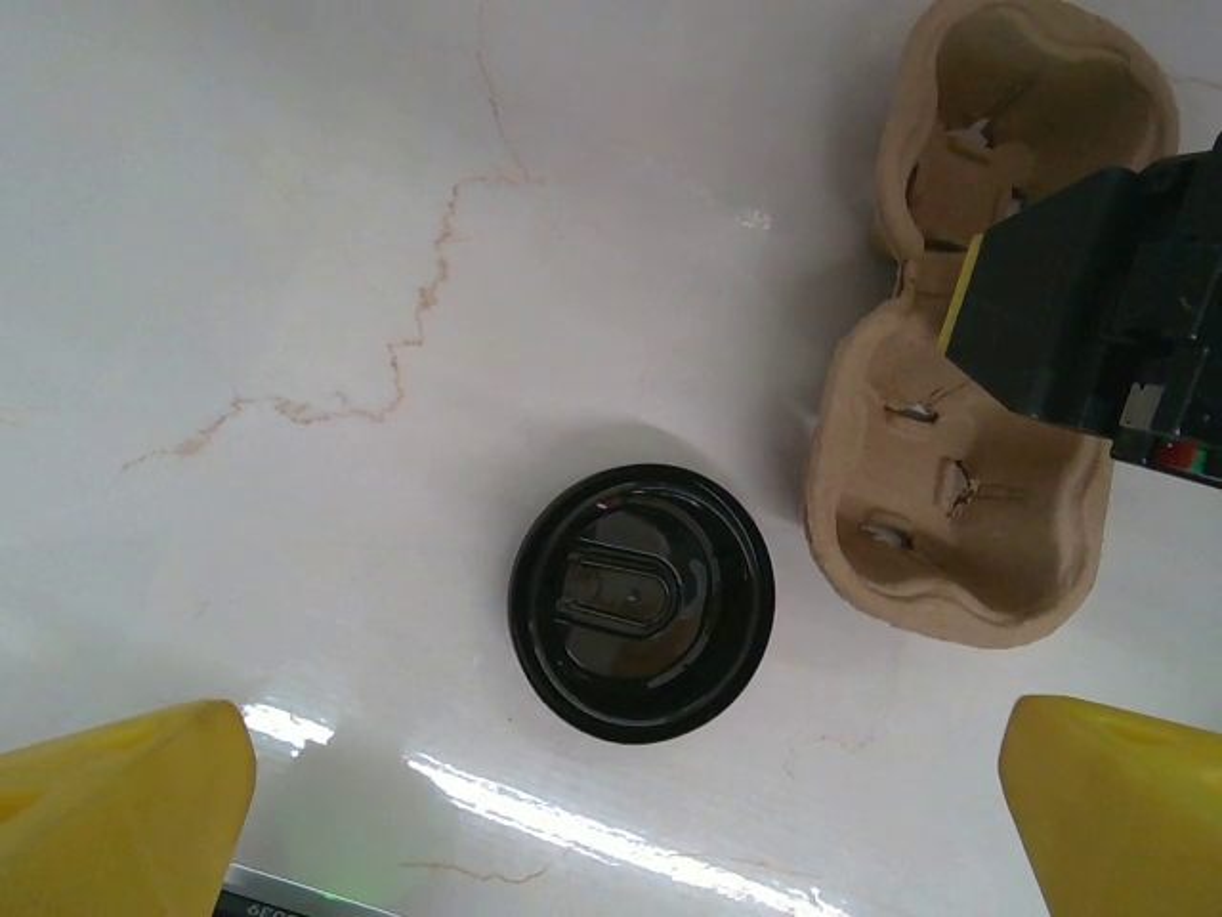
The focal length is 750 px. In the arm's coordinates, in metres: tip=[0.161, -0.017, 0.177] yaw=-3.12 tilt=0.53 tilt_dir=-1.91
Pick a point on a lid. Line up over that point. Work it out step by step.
Lid: at (642, 572)
Going straight down, the gripper lands at: (531, 594)
Gap right in the picture ≈ 0.038 m
Gap up in the picture ≈ 0.004 m
Picture right, in the arm's axes = (cos(yaw), sin(yaw)) = (cos(-3.12), sin(-3.12)) = (-1.000, -0.022)
Picture up, in the arm's axes = (-sin(yaw), cos(yaw)) = (0.022, -1.000)
Move = gap right × picture right + gap up × picture up = 0.038 × (-1.000, -0.022) + 0.004 × (0.022, -1.000) = (-0.038, -0.005) m
Goal = tip + move = (0.161, -0.017) + (-0.038, -0.005) = (0.123, -0.022) m
Distance to move = √((-0.038)² + (-0.005)²) = 0.038 m
Lined up before moving (within 0.02 m)? 0.038 ≥ 0.02, so no
